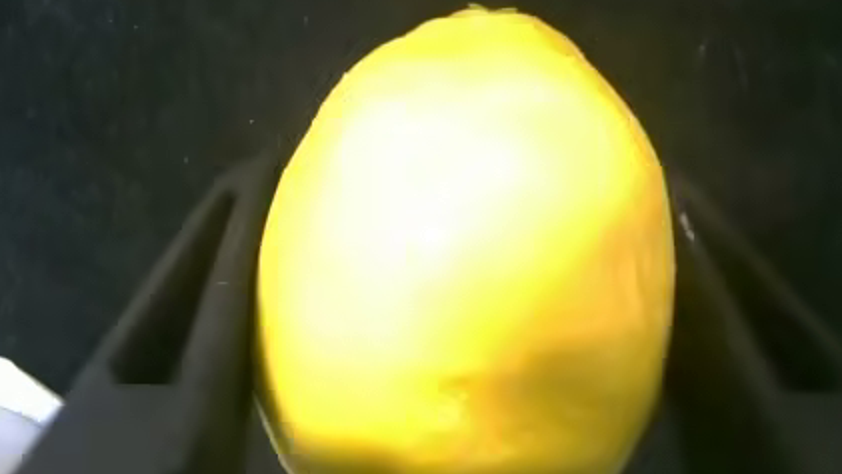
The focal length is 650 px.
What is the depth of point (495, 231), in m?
0.077
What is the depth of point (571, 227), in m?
0.079
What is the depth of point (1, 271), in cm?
13.5
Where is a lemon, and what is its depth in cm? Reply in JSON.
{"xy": [467, 249], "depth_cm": 7.7}
